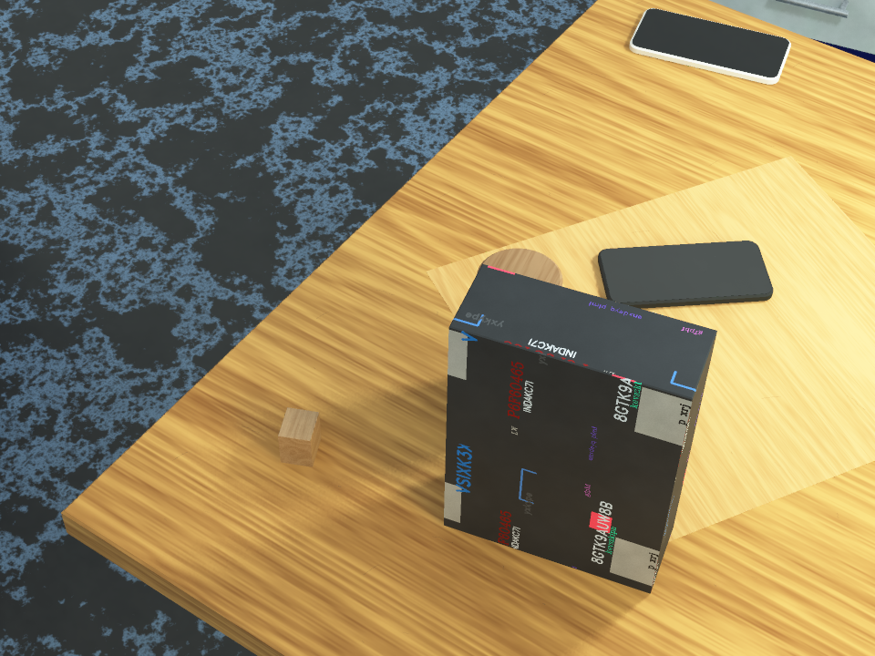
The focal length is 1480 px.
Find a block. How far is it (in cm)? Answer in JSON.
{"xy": [299, 436], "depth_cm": 110.3}
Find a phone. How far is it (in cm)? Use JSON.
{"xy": [710, 46], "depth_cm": 147.4}
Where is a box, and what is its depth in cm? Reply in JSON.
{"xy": [570, 424], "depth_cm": 95.3}
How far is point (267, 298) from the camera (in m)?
2.12
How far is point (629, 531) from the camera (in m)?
1.01
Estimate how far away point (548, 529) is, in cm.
104.4
